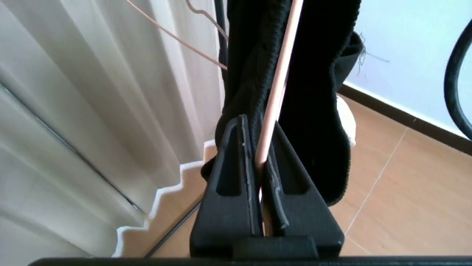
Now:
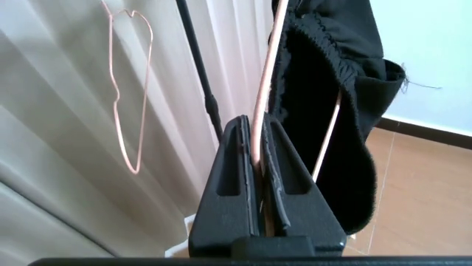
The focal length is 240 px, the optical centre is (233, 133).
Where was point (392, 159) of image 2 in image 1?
[397, 153]
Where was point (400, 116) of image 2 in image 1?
[419, 112]
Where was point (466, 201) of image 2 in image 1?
[456, 207]
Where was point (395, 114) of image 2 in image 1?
[414, 108]
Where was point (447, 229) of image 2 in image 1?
[428, 228]
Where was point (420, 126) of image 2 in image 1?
[436, 126]
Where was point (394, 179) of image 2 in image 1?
[392, 172]
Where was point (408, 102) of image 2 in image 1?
[432, 99]
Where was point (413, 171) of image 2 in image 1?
[414, 169]
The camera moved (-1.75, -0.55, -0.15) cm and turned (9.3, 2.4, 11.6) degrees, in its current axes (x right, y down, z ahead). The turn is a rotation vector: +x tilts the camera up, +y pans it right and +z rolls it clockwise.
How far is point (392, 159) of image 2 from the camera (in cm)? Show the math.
In image 1: (397, 153)
Lens distortion: small
Corrected for the turn = (397, 153) rotated by (-9.3, -2.4, -11.6) degrees = (390, 159)
Parallax in x = 390 − 392 = -2 px, too small to triangulate
Depth by eye ≈ 138.9 cm
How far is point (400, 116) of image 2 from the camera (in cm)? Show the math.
In image 1: (419, 112)
Lens distortion: small
Corrected for the turn = (419, 112) rotated by (-9.3, -2.4, -11.6) degrees = (397, 116)
Parallax in x = 397 − 400 = -3 px, too small to triangulate
Depth by eye ≈ 147.6 cm
